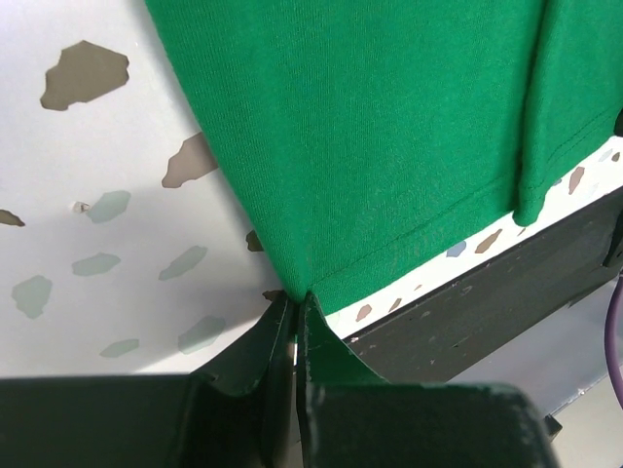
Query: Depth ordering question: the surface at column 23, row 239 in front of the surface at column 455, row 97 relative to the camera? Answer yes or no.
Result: yes
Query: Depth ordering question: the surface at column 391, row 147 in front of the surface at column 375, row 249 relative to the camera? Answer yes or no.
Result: yes
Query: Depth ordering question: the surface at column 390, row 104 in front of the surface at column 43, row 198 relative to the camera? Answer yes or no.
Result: no
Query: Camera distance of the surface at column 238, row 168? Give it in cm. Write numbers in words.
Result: ten centimetres
